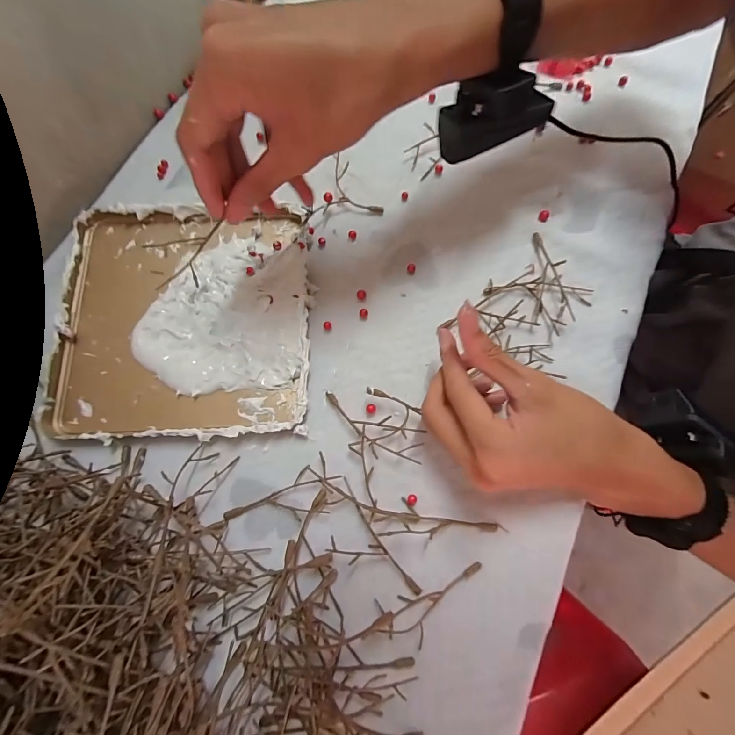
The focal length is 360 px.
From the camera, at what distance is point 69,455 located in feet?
0.844

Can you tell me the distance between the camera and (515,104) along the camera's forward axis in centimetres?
22.1

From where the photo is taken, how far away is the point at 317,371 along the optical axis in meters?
0.274

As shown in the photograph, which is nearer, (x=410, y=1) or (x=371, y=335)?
(x=410, y=1)

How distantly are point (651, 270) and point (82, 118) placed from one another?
1.558 feet

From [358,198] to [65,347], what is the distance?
261 mm

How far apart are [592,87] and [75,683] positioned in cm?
57.7

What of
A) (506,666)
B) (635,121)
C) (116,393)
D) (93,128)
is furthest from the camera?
(635,121)

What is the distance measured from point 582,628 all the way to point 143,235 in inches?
27.57

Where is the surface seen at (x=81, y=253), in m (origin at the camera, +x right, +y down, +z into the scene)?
(-0.234, -0.093, 0.297)

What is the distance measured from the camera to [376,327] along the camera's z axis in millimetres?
284

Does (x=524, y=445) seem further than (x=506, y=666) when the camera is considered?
No

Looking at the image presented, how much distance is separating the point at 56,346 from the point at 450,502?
1.014ft

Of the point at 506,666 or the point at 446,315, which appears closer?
the point at 506,666

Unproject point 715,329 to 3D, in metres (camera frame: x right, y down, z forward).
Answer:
(0.327, -0.036, 0.341)

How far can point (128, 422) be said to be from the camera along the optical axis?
10.52 inches

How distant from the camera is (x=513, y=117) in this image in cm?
22.8

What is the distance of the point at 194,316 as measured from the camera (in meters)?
0.289

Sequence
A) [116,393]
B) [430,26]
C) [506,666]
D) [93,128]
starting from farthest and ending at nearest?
[93,128], [116,393], [506,666], [430,26]

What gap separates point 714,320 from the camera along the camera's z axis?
34.9 cm

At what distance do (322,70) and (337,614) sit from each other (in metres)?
0.299

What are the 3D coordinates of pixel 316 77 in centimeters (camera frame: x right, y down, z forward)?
(-2.4, -13.4, 16.8)

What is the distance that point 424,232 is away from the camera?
31.0 cm
